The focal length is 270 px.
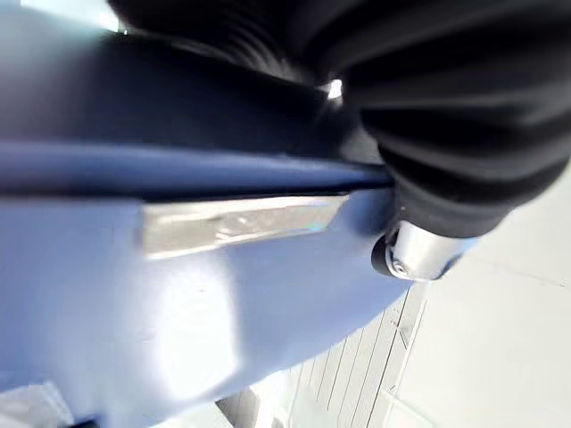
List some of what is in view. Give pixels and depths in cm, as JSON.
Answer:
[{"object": "blue cover", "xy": [135, 311], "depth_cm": 6.8}]

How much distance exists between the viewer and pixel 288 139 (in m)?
0.065

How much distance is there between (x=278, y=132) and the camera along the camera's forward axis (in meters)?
0.065

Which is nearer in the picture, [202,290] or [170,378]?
[202,290]

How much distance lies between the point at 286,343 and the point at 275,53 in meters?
0.116

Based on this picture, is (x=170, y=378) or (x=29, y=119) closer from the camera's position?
(x=29, y=119)

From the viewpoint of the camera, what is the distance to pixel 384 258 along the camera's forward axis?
10.2 cm

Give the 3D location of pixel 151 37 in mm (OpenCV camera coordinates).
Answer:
(-32, -42, 62)

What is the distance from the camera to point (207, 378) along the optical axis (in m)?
0.116

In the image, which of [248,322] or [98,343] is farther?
[248,322]

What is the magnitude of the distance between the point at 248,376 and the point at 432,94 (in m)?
0.141

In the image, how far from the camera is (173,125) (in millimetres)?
53

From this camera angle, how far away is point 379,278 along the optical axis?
12.3 centimetres

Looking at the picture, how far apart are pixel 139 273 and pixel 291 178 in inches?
1.59

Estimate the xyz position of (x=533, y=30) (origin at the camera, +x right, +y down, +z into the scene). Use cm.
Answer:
(3.1, -2.5, 3.5)

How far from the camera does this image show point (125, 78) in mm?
57

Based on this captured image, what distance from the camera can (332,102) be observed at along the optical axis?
8.9cm

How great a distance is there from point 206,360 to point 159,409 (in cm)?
3.9
